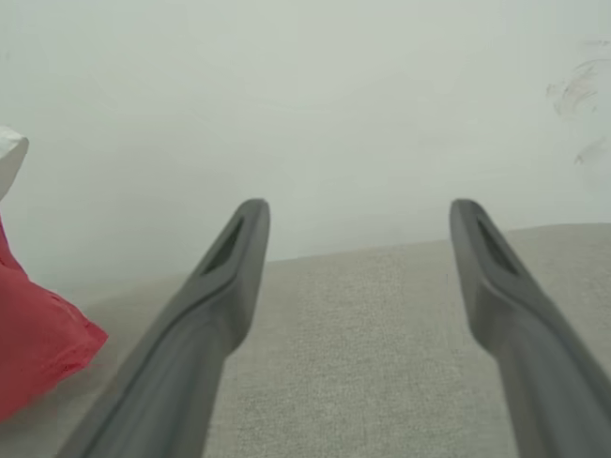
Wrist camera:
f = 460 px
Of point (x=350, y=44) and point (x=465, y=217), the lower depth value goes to point (x=465, y=217).
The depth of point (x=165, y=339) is 7.8 cm.
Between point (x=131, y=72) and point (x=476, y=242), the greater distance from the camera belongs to point (x=131, y=72).
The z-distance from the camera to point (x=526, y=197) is 61.2 cm.
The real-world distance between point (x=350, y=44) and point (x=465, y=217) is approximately 50.8 cm.
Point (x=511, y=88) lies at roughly 55.4 cm from the camera.
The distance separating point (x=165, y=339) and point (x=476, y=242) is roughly 5.9 cm.
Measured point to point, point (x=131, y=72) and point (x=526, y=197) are 54.7 cm apart.
